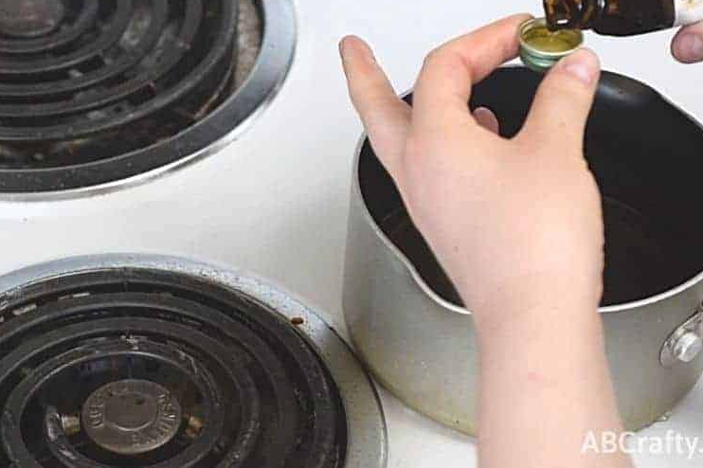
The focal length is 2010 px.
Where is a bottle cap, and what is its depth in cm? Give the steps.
Location: (546, 45)
Edge pixels: (521, 45), (584, 42)
Apparent span = √((584 - 521)² + (45 - 42)²) = 63 px
Actual span ≈ 2.3 cm
Distance = focal length · actual span / apparent span = 2010 · 2.3 / 63 = 73.4 cm
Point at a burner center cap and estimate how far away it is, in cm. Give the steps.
Location: (131, 417)
Edge pixels: (83, 418), (179, 415)
Apparent span = √((179 - 83)² + (418 - 415)²) = 96 px
Actual span ≈ 3.5 cm
Distance = focal length · actual span / apparent span = 2010 · 3.5 / 96 = 73.3 cm
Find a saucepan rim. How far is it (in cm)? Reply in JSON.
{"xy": [602, 309], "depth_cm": 67.5}
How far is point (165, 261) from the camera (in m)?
0.798
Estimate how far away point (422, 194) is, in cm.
66.8
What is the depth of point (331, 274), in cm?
80.3
